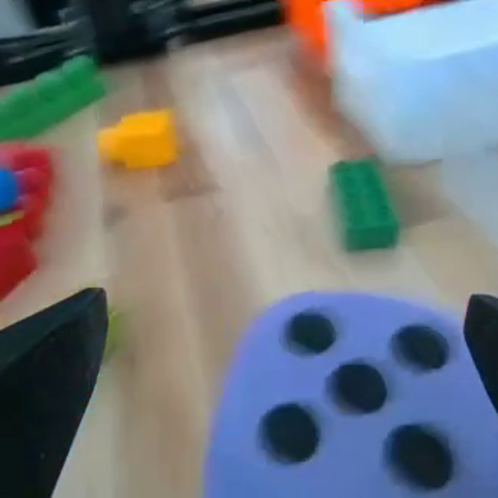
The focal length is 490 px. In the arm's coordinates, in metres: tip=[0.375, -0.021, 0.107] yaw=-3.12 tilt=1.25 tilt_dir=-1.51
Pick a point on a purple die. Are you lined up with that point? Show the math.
Purple die: at (357, 417)
Spot straight below the gripper: (301, 421)
Offset right in the image ≈ 0.015 m
Offset up in the image ≈ 0.000 m
Image right, in the arm's axes = (cos(yaw), sin(yaw)) = (cos(-3.12), sin(-3.12)) = (-1.000, -0.022)
Image up, in the arm's axes = (-sin(yaw), cos(yaw)) = (0.022, -1.000)
Move = offset right × image right + offset up × image up = 0.015 × (-1.000, -0.022) + 0.000 × (0.022, -1.000) = (-0.015, 0.000) m
Goal = tip + move = (0.375, -0.021) + (-0.015, 0.000) = (0.360, -0.021) m
Distance to move = √((-0.015)² + 0.000²) = 0.015 m
Lined up (within 0.02 m)? 0.015 < 0.02, so yes
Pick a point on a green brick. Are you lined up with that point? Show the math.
Green brick: at (368, 218)
Spot straight below the gripper: (301, 421)
Offset right in the image ≈ 0.049 m
Offset up in the image ≈ 0.150 m
Image right, in the arm's axes = (cos(yaw), sin(yaw)) = (cos(-3.12), sin(-3.12)) = (-1.000, -0.022)
Image up, in the arm's axes = (-sin(yaw), cos(yaw)) = (0.022, -1.000)
Move = offset right × image right + offset up × image up = 0.049 × (-1.000, -0.022) + 0.150 × (0.022, -1.000) = (-0.046, -0.151) m
Goal = tip + move = (0.375, -0.021) + (-0.046, -0.151) = (0.329, -0.172) m
Distance to move = √((-0.046)² + (-0.151)²) = 0.158 m
Lined up (within 0.02 m)? 0.158 ≥ 0.02, so no
